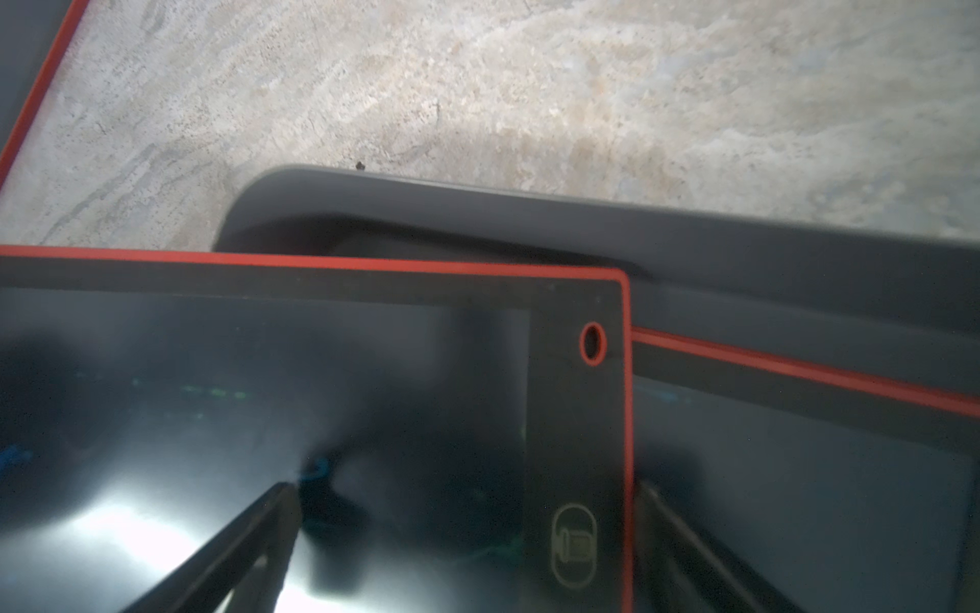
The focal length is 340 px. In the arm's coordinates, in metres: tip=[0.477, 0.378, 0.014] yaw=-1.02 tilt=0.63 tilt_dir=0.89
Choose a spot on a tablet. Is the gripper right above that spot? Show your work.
Tablet: pixel (423, 388)
Where the gripper would land: (470, 502)
Error right in the image ≈ -0.014 m
Error up in the image ≈ 0.029 m
Image right, in the arm's axes = (cos(yaw), sin(yaw)) = (cos(-1.02), sin(-1.02)) = (0.523, -0.852)
Image up, in the arm's axes = (-sin(yaw), cos(yaw)) = (0.852, 0.523)
Move = error right * image right + error up * image up = -0.014 * (0.523, -0.852) + 0.029 * (0.852, 0.523) = (0.017, 0.027) m
Target = tip + move = (0.477, 0.378) + (0.017, 0.027) = (0.494, 0.405) m
Distance to move = sqrt(0.017^2 + 0.027^2) = 0.032 m
Lined up (within 0.02 m)? 0.032 >= 0.02, so no
